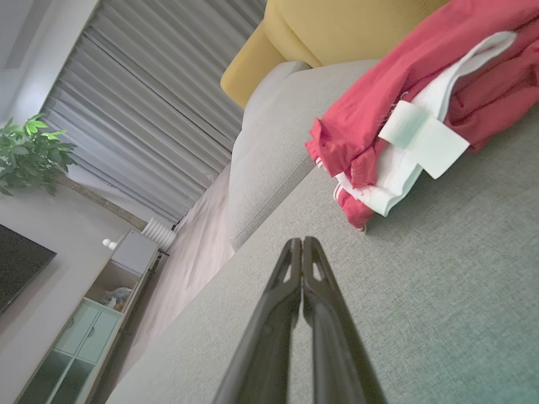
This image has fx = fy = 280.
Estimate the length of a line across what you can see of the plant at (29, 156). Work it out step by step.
Real size: about 70.9 cm
Opposite edges: (29, 118), (30, 189)
Size in pixels = sqrt((30 - 29)^2 + (189 - 118)^2) = 71 px
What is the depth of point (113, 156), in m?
3.514
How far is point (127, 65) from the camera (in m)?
3.066
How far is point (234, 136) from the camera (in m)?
3.595
